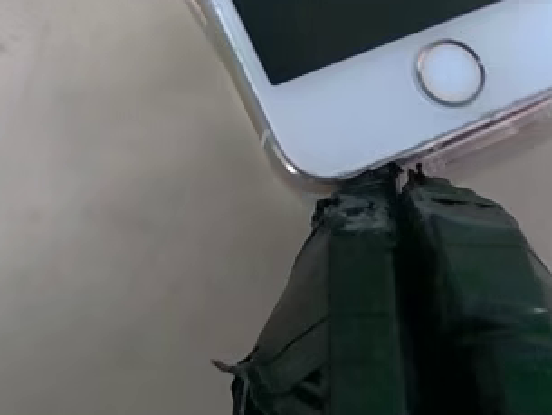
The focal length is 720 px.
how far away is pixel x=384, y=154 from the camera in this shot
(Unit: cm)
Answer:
Approximately 9.9 cm.
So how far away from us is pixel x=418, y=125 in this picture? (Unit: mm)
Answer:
Approximately 100 mm.
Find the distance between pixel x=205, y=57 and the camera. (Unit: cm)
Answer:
Approximately 10.6 cm.
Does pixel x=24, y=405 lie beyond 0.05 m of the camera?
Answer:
Yes.
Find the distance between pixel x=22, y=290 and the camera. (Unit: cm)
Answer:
Approximately 10.1 cm.
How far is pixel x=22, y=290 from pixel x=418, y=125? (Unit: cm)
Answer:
Approximately 6.0 cm.
